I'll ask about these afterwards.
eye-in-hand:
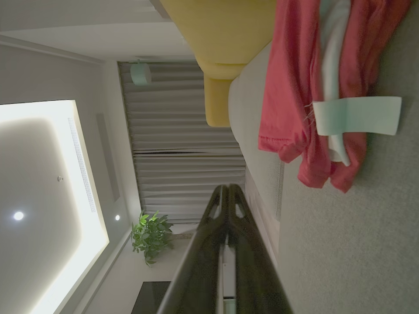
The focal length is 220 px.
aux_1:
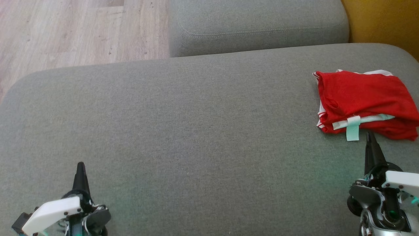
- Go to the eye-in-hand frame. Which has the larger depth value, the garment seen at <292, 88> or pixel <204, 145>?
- Comparing how far the garment seen at <292, 88> and pixel <204, 145> are from the camera, the farther is pixel <204, 145>.
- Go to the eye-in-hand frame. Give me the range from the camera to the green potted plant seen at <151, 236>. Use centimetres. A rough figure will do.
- The green potted plant seen at <151, 236> sits 345 cm from the camera.
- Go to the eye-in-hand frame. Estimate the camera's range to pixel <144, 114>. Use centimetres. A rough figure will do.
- Along the camera's viewing axis, pixel <144, 114> is 381 cm out.
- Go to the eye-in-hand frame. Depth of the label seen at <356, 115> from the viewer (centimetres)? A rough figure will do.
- The picture puts the label seen at <356, 115> at a depth of 15 cm.
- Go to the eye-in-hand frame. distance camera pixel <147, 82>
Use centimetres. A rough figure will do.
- The camera is separated from pixel <147, 82> by 321 cm.
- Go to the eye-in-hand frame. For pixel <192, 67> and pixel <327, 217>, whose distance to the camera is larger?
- Seen from the camera, of pixel <192, 67> and pixel <327, 217> the further one is pixel <192, 67>.
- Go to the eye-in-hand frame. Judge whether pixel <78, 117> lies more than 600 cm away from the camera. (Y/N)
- N
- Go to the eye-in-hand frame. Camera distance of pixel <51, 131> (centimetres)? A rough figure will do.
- The camera sees pixel <51, 131> at a depth of 242 cm.
